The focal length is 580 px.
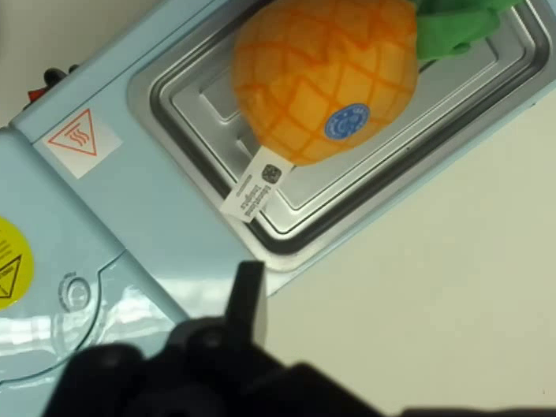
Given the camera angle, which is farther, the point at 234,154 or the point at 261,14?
the point at 234,154

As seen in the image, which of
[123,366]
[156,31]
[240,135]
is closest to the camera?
[123,366]

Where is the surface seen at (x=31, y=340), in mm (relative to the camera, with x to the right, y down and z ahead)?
(-150, 81, 362)

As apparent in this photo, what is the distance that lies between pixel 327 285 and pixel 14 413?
307 mm

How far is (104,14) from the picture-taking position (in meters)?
0.509

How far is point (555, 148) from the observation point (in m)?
0.559

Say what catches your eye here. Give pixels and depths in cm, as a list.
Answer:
- orange pineapple plush (327, 75): 25.7 cm
- small round button (74, 294): 35.5 cm
- metal tray (288, 261): 35.9 cm

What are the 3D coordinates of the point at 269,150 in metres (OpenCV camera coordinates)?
(-0.004, -0.031, 0.304)

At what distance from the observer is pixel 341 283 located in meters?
0.587

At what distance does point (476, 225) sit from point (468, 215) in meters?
0.015

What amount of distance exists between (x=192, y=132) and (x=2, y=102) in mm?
268

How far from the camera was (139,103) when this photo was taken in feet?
1.089

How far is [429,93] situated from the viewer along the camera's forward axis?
0.340 m

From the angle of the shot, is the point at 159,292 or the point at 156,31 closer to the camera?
the point at 156,31

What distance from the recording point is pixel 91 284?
0.354 meters

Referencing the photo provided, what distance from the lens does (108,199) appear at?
34.6 centimetres

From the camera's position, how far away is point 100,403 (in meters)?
0.097
